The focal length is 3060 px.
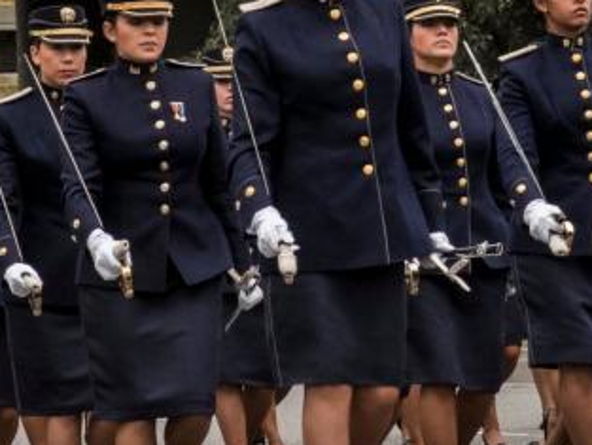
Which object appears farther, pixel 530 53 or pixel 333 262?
pixel 530 53

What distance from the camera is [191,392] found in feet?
32.6

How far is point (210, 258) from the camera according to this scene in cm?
1018

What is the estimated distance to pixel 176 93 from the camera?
10.4 metres

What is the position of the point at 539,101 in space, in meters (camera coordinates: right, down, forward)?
(0.88, -0.44, 11.04)

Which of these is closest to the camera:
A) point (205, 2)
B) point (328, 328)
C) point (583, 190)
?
point (328, 328)

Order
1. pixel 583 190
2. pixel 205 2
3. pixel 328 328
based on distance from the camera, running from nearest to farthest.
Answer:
pixel 328 328 < pixel 583 190 < pixel 205 2

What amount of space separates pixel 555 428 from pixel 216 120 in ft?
5.70

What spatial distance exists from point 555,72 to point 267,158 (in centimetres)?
188

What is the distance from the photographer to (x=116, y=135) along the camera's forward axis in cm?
1022

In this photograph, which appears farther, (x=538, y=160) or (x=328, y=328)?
(x=538, y=160)

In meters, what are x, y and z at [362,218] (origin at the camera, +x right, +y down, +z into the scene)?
(0.20, -0.01, 9.35)

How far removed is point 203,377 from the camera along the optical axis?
998 cm

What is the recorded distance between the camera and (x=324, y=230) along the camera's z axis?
9358 millimetres

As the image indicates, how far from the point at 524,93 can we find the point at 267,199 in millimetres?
2118

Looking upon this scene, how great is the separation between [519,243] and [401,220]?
5.26ft

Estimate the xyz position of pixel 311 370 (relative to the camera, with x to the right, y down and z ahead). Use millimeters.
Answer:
(46, 443, 9210)

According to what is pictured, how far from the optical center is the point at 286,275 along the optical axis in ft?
29.8

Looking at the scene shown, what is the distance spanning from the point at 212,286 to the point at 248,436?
4.28 meters

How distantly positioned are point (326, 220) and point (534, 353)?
1.56 metres

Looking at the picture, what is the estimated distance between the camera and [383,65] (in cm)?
948

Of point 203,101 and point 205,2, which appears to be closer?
point 203,101

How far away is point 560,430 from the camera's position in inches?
431
